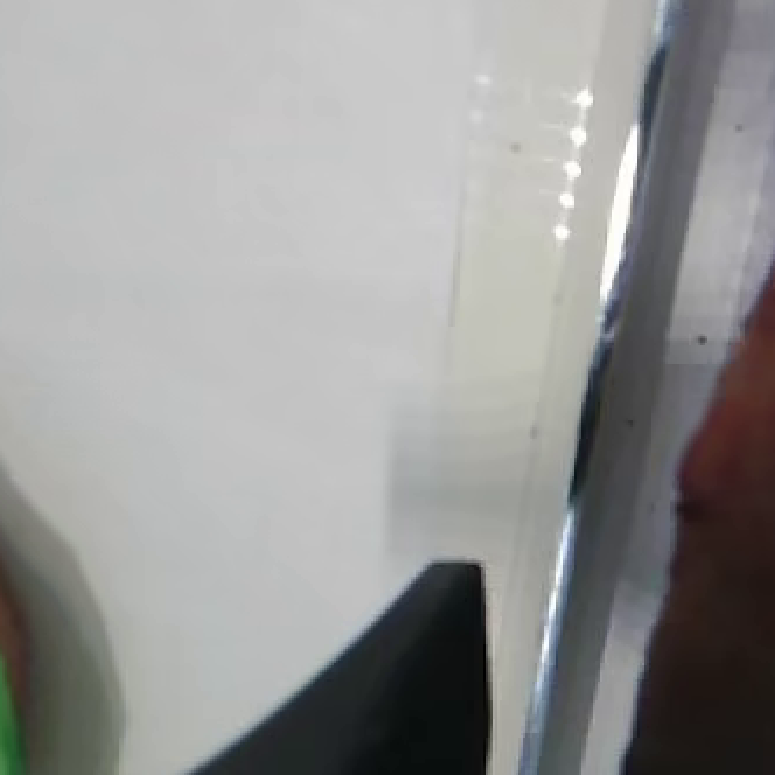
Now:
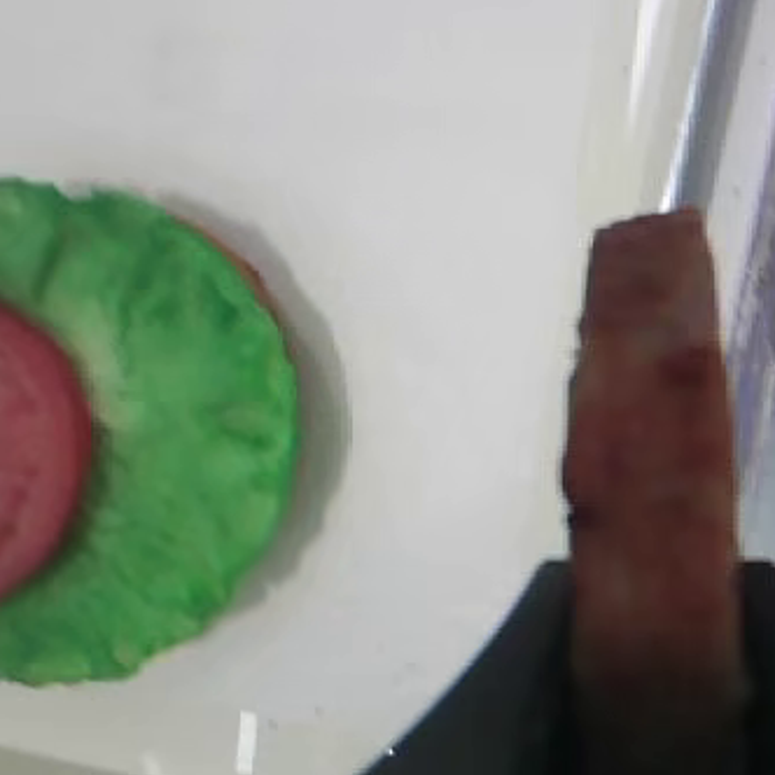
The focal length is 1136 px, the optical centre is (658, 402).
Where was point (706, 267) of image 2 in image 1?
moved
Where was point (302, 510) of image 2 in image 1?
out of view
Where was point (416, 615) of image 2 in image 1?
out of view
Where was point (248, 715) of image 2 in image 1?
out of view
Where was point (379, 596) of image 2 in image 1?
out of view
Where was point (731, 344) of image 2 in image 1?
hidden
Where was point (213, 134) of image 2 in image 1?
out of view
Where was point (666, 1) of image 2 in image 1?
[579, 39]
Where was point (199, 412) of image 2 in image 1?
out of view
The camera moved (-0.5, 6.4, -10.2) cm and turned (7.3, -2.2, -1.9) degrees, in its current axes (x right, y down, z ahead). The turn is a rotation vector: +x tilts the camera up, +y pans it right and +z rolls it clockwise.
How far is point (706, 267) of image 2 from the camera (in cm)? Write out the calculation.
Same point in image 1: it moved, so can't triangulate
Depth by eye: about 11.0 cm
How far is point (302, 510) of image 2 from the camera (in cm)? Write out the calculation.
Same point in image 1: out of view, so can't triangulate
Depth by eye: about 29.1 cm
